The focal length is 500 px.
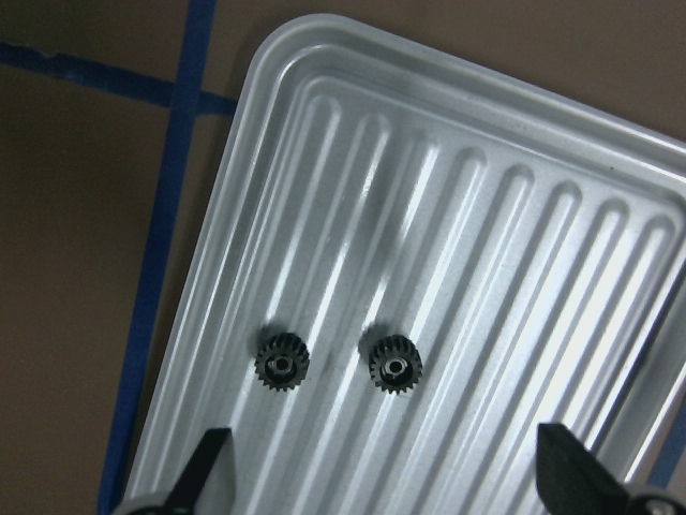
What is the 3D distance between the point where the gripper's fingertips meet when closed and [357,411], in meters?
0.06

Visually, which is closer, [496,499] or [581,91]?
[581,91]

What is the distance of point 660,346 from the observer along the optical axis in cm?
21.2

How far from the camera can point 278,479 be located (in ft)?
0.74

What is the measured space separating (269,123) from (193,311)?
8.4 cm

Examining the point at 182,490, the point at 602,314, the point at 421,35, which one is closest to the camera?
the point at 182,490

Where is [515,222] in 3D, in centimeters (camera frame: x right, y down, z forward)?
(6.9, -1.4, 20.1)

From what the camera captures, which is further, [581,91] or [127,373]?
[127,373]

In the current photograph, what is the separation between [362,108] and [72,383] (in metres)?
0.17

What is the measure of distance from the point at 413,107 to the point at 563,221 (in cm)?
7.6

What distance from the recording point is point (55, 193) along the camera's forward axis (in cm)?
20.2

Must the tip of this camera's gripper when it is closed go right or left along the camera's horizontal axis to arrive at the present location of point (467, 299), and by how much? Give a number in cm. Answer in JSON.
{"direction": "right", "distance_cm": 3.9}

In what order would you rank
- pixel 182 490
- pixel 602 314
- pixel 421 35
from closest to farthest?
pixel 182 490, pixel 421 35, pixel 602 314

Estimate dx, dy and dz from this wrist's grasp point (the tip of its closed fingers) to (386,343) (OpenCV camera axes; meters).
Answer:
(0.005, -0.022, 0.047)

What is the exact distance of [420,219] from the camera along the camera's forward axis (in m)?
0.20

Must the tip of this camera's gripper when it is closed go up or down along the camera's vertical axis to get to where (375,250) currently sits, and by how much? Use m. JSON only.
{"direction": "up", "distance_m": 0.061}

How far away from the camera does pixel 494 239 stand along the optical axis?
20.3cm

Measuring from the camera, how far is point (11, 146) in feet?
0.65

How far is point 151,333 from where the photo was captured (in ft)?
0.70

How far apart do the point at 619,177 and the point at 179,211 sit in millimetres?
176

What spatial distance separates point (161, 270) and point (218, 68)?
8.5cm

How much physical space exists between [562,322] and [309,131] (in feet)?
0.43

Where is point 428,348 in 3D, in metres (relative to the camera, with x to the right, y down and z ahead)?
(0.035, 0.039, 0.213)

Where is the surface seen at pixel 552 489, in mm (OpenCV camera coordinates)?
(56, 63, 134)

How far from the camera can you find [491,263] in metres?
0.20

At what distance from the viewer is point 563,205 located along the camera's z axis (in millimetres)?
200
